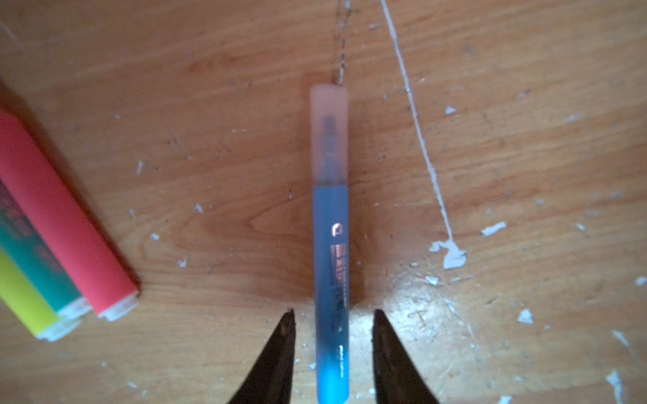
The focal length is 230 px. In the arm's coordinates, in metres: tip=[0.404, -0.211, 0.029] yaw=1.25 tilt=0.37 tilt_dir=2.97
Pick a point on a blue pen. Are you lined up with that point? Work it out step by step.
Blue pen: pixel (329, 232)
Going straight down, the gripper lands at: (327, 322)
Gap right in the picture ≈ 0.001 m
Gap up in the picture ≈ 0.036 m
Picture right, in the arm's axes = (cos(yaw), sin(yaw)) = (cos(1.25), sin(1.25)) = (0.315, 0.949)
Picture up, in the arm's axes = (-sin(yaw), cos(yaw)) = (-0.949, 0.315)
Move = gap right · picture right + gap up · picture up = 0.001 · (0.315, 0.949) + 0.036 · (-0.949, 0.315) = (-0.034, 0.012) m
New position = tip + move = (0.404, -0.211) + (-0.034, 0.012) = (0.370, -0.199) m
Distance to move = √((-0.034)² + 0.012²) = 0.036 m
Lined up (within 0.02 m)? 0.036 ≥ 0.02, so no
